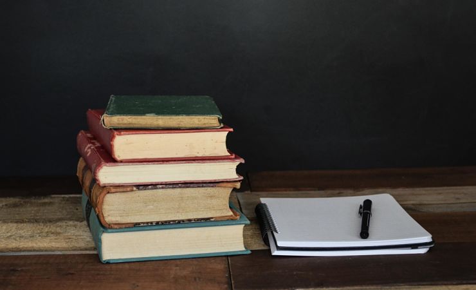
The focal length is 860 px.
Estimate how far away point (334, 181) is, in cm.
114.5
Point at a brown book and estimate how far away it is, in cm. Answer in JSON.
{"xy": [156, 202], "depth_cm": 87.1}
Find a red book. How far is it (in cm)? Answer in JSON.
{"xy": [152, 168], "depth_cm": 85.9}
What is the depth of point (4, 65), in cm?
126.1
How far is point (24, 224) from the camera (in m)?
0.944
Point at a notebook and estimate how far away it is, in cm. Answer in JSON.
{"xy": [339, 227], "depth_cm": 93.0}
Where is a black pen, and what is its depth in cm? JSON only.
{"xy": [365, 217], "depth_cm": 93.8}
